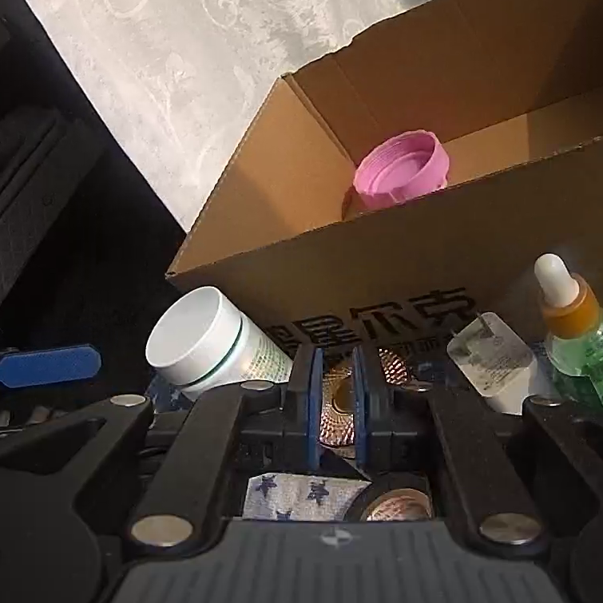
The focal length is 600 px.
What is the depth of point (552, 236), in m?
0.23
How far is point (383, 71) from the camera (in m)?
0.43
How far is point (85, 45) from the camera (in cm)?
47.8
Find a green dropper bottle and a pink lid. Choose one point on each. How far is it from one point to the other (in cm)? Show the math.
Green dropper bottle: at (588, 347), depth ≈ 19.9 cm
Pink lid: at (410, 166), depth ≈ 45.1 cm
Difference in the image plane ≈ 9.2 cm
Depth difference = 45.1 - 19.9 = 25.2 cm
Total distance = √(difference in the image plane² + depth difference²) = √(9.2² + 25.2²) = 26.8 cm
